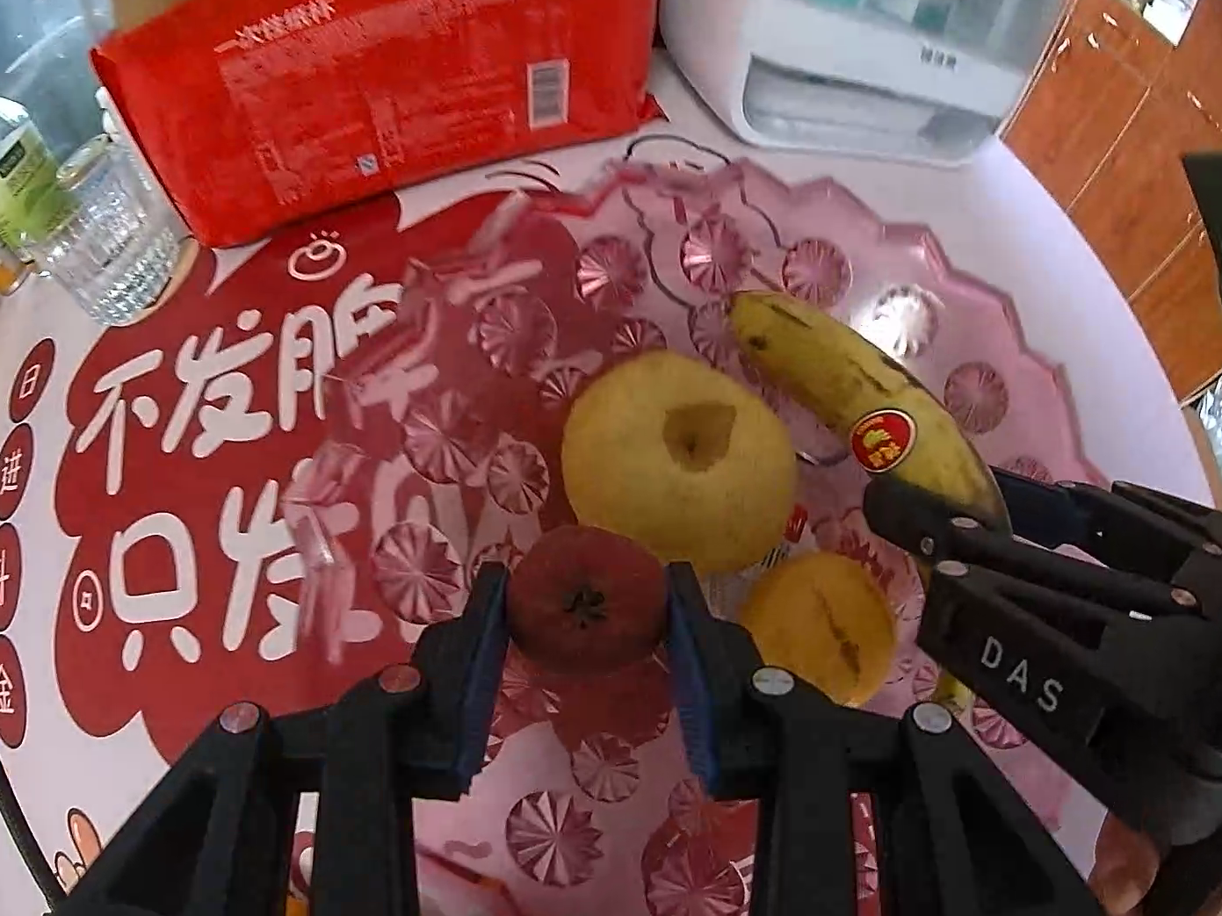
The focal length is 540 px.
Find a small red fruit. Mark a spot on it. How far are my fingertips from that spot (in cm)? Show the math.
Where the fingertips would meet: pixel (575, 584), depth ≈ 13.1 cm
Small red fruit: pixel (587, 599), depth ≈ 10.1 cm
Forward = object depth - fingertip depth = 10.1 - 13.1 = -3.0 cm
Right of the fingertips ≈ 0.2 cm
Down from the fingertips ≈ -0.5 cm
Total distance = sqrt(forward^2 + right^2 + down^2) = sqrt((-3.0)^2 + 0.2^2 + (-0.5)^2) = 3.0 cm
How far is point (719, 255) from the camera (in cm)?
19.3
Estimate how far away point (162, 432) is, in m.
0.204
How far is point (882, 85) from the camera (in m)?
0.221
